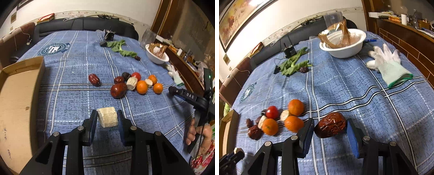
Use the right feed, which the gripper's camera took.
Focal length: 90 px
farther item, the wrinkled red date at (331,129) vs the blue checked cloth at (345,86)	blue checked cloth
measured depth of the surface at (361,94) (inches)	6.5
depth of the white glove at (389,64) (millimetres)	164
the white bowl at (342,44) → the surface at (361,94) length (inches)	6.4
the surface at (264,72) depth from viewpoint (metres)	0.447
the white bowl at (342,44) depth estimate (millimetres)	246
